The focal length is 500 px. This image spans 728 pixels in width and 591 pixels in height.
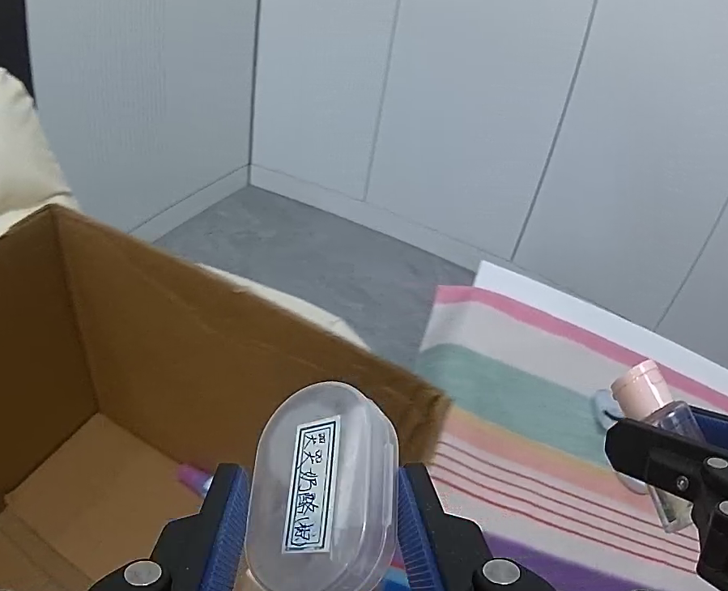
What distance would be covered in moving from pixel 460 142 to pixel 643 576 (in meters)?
1.138

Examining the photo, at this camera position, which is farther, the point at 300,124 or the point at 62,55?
the point at 300,124

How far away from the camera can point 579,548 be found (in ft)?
1.127

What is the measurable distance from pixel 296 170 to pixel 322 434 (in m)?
1.511

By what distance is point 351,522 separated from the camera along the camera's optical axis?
10.2 cm

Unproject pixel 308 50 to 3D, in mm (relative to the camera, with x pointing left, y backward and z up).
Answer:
(142, -1307, 712)

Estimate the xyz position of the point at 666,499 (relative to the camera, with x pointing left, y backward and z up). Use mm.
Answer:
(-109, -140, -67)

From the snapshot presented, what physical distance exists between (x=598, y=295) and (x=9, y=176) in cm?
136.1

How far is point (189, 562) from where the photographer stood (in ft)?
0.242

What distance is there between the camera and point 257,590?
300 mm

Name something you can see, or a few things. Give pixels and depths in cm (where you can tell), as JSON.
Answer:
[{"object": "striped cloth", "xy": [521, 454], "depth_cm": 41.0}, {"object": "clear oval plastic case", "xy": [327, 504]}]

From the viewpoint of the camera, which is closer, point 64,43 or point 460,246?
point 64,43

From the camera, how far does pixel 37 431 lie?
32.7 centimetres

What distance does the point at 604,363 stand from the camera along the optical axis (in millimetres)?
528

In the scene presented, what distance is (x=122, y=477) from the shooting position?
36.0 centimetres

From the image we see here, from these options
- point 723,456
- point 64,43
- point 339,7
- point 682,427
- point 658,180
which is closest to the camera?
point 723,456

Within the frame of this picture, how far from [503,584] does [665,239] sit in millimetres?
1315

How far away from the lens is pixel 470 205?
135.1 centimetres
